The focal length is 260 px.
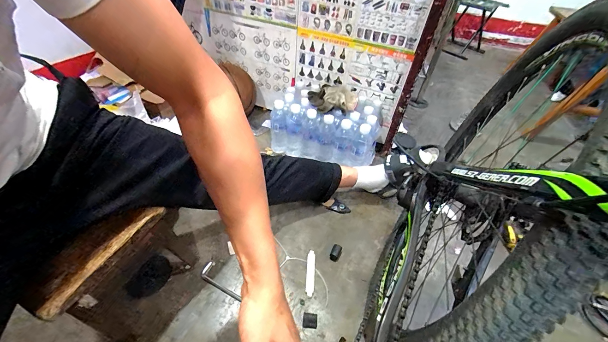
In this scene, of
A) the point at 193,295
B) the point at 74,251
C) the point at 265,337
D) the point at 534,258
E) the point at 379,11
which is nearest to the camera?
the point at 534,258

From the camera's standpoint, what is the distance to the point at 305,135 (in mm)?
942

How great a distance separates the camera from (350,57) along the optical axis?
94.6 centimetres

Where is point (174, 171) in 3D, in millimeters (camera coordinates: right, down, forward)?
(-261, 1, 528)

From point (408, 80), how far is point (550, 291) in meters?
0.81

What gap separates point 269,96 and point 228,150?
0.94 metres

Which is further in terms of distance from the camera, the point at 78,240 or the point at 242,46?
the point at 242,46

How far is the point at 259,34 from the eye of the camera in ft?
3.39

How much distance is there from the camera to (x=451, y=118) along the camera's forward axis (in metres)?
1.31

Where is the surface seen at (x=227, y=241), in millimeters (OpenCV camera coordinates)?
(-220, 204, 753)

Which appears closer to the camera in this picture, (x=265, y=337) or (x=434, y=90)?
(x=265, y=337)

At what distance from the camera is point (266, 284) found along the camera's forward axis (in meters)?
0.30

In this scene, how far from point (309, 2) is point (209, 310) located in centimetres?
97.2

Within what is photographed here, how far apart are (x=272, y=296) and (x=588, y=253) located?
275mm

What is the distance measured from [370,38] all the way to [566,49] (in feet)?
1.92

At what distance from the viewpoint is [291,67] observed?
42.03 inches

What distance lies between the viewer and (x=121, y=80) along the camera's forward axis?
37.49 inches

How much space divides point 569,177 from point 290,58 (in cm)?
101.0

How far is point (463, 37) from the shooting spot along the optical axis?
2.34 metres

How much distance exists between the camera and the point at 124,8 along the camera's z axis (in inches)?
8.32

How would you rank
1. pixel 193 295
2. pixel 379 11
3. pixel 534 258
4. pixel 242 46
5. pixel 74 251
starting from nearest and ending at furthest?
pixel 534 258 → pixel 74 251 → pixel 193 295 → pixel 379 11 → pixel 242 46

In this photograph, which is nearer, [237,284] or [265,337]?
[265,337]

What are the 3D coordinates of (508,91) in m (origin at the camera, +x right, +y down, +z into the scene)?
(0.445, -0.173, 0.569)
